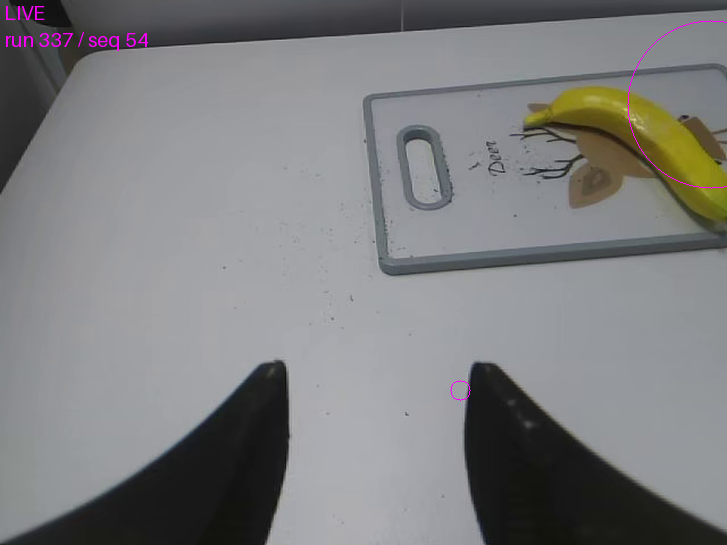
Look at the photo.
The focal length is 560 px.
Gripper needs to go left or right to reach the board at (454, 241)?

Should be right.

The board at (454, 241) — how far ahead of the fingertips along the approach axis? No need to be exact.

Roughly 12 inches ahead of the tips.

